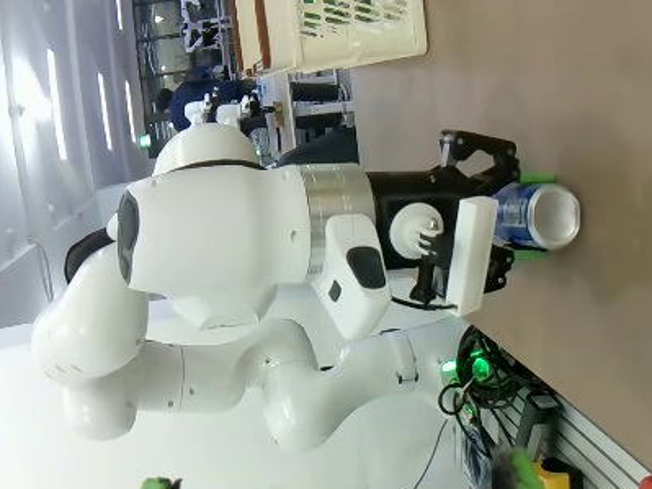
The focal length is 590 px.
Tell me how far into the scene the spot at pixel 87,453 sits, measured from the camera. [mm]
1909 mm
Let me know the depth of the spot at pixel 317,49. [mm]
675 mm
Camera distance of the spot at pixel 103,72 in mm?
5465 mm
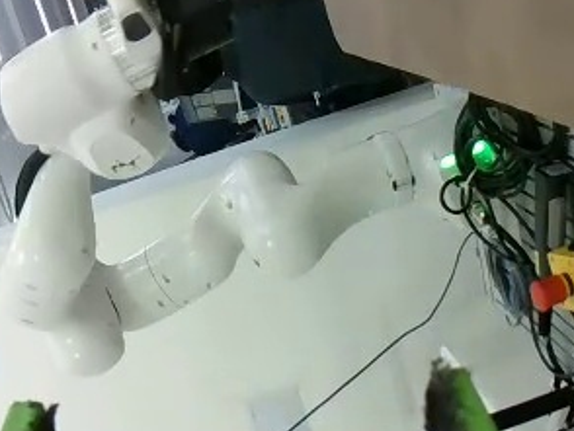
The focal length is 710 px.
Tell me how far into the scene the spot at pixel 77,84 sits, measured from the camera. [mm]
594 mm
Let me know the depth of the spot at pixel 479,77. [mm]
661 mm
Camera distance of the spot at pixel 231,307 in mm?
2127 mm
